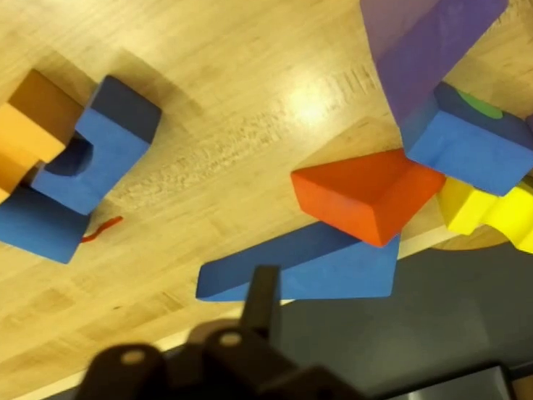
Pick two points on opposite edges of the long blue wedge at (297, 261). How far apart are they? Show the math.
True size ≈ 5.3 cm
Opposite edges: (296, 230), (299, 300)
Size in the image = √((299 - 296)² + (300 - 230)²) = 70 px
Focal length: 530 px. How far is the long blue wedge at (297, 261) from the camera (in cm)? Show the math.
Depth = focal length · true size / size in the image = 530 · 5.3 / 70 = 40.1 cm
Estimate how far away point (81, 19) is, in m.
0.287
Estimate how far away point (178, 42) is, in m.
0.298
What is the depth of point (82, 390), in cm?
9.6
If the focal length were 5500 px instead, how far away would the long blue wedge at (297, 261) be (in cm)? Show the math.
Depth = focal length · true size / size in the image = 5500 · 5.3 / 70 = 416.4 cm
